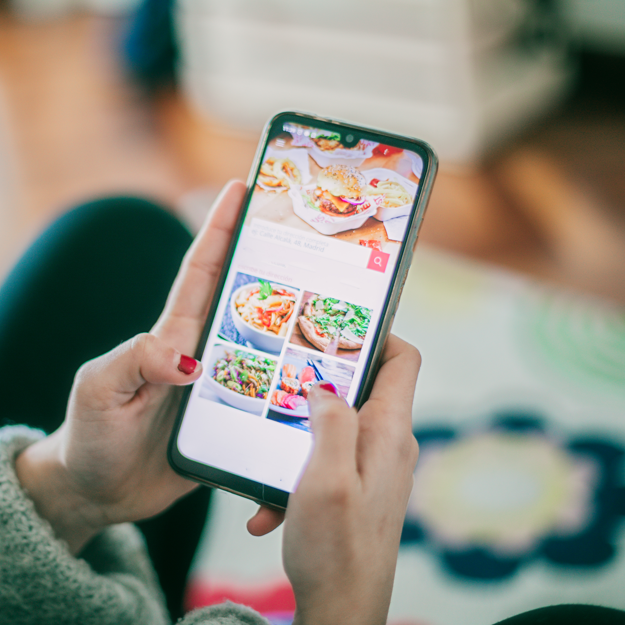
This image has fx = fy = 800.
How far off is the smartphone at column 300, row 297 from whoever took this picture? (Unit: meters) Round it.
It's 0.31 meters away.
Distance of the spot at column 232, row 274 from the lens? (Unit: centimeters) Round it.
That's 32 centimeters.
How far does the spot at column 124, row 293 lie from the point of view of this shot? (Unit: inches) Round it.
15 inches.
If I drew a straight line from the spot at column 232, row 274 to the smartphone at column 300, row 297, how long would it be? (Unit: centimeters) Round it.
My estimate is 3 centimeters.
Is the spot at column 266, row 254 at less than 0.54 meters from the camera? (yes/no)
Yes.
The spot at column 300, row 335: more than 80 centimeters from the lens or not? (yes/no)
No.
